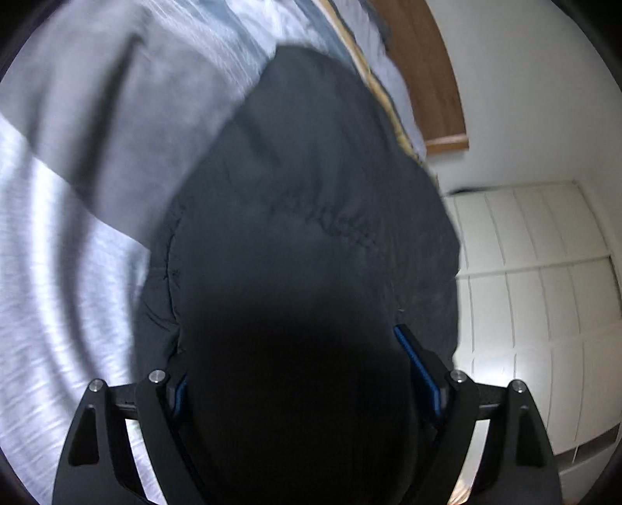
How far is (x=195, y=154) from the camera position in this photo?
0.130 meters

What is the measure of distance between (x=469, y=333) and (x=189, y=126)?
5.438ft

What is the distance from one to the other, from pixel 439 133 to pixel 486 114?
41.2 cm

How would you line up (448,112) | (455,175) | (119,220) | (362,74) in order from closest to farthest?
(119,220), (362,74), (448,112), (455,175)

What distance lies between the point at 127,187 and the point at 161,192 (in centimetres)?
2.2

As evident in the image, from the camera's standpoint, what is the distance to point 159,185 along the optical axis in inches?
4.30

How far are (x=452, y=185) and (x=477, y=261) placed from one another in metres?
0.695

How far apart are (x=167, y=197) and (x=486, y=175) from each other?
7.127 ft

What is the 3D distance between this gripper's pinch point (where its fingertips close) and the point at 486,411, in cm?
10.0

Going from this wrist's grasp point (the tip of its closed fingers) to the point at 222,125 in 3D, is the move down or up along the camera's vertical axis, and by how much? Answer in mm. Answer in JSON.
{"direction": "up", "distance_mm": 137}

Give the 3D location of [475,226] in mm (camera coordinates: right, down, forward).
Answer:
(1313, -285, 1537)

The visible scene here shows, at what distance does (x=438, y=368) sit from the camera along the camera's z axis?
73 millimetres

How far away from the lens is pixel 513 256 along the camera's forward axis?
126.5 centimetres

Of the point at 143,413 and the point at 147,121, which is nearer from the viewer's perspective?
the point at 143,413

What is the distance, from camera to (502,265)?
1295 millimetres

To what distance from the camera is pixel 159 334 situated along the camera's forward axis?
0.096 m

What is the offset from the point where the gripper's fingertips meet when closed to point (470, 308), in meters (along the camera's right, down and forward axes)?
(1.076, 0.268, 1.173)

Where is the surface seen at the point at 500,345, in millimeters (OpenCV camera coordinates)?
(1201, 519, 1073)

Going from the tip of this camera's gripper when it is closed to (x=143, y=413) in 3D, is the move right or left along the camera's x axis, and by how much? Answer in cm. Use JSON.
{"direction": "left", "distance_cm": 4.8}

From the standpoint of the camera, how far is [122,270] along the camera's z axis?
8.9 cm

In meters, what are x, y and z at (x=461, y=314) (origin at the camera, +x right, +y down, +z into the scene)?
(1.013, 0.337, 1.323)

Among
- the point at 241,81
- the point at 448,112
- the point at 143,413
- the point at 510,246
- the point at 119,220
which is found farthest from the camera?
the point at 510,246

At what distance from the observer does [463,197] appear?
1.700 m

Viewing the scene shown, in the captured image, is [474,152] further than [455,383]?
Yes

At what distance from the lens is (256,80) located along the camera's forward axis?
182 millimetres

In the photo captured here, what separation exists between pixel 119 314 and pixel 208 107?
148mm
